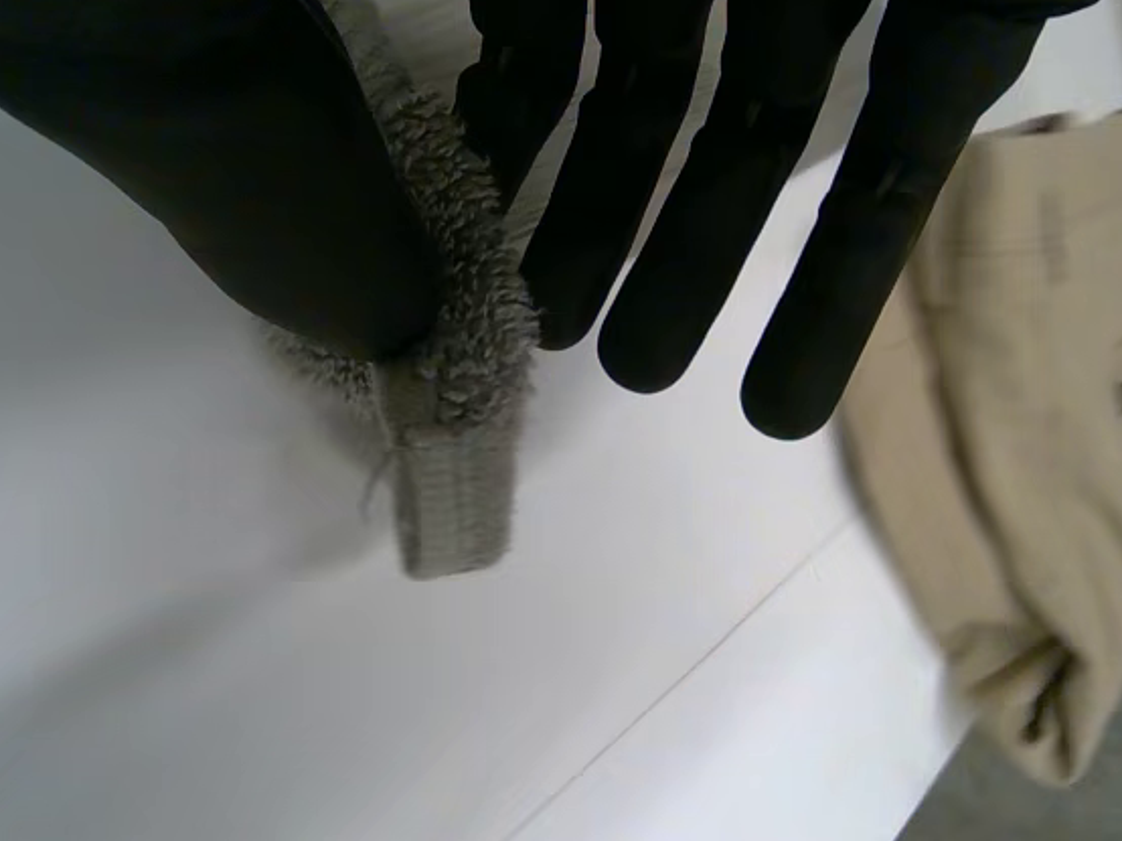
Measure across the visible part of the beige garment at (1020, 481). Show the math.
True size ≈ 23.8 cm
Opposite edges: (1020, 132), (1020, 765)
Apparent size = 765 - 132 = 633 px
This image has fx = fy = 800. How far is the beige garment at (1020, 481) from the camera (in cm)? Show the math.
Distance from the camera = focal length · true size / apparent size = 800 · 23.8 / 633 = 30.1 cm
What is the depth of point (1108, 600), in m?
0.310
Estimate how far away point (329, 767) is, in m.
0.178
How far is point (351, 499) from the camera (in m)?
0.185
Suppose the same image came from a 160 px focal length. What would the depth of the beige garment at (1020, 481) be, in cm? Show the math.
Distance from the camera = focal length · true size / apparent size = 160 · 23.8 / 633 = 6.0 cm
